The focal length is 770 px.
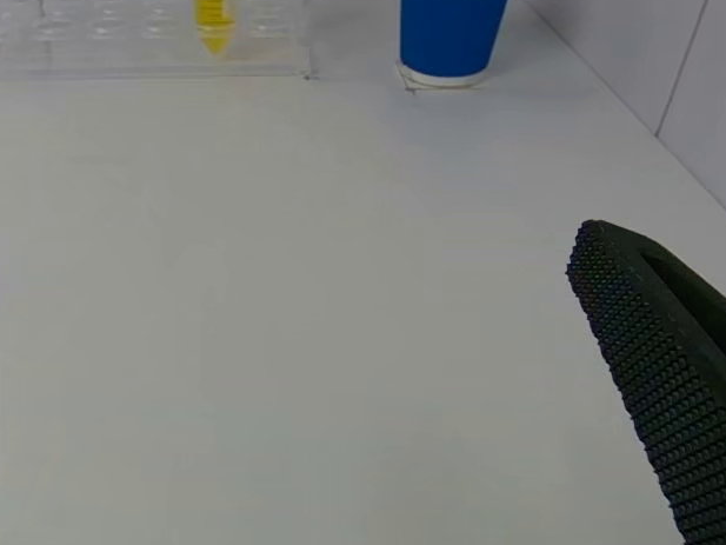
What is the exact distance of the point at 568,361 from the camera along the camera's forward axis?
0.325 meters

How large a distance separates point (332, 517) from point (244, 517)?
2.9 centimetres

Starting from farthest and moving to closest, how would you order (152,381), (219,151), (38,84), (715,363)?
(38,84)
(219,151)
(152,381)
(715,363)

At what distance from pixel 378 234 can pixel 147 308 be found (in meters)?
0.122

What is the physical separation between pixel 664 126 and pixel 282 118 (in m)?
0.222

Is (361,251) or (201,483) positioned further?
(361,251)

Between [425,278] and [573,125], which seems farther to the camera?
[573,125]

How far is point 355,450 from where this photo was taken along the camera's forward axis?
0.276 m

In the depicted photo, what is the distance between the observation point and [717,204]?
43.4cm

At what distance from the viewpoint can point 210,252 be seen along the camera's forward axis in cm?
36.0

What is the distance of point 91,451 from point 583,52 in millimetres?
463

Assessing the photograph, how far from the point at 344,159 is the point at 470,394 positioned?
0.183 metres

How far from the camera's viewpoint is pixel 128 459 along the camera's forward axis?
10.21 inches

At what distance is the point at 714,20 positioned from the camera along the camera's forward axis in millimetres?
433

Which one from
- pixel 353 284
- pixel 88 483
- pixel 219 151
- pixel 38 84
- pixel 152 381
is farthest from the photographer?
pixel 38 84

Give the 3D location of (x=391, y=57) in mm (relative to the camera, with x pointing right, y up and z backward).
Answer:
(18, 155, -565)

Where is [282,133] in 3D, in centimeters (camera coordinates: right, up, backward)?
(-4.9, 8.3, -46.2)

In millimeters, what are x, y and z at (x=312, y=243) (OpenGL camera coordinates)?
(-26, 14, -375)

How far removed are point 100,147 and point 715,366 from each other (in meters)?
0.396

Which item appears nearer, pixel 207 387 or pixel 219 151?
pixel 207 387

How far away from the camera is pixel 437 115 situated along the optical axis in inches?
19.40

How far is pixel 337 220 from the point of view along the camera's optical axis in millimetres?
392

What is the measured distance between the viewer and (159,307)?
0.325 m
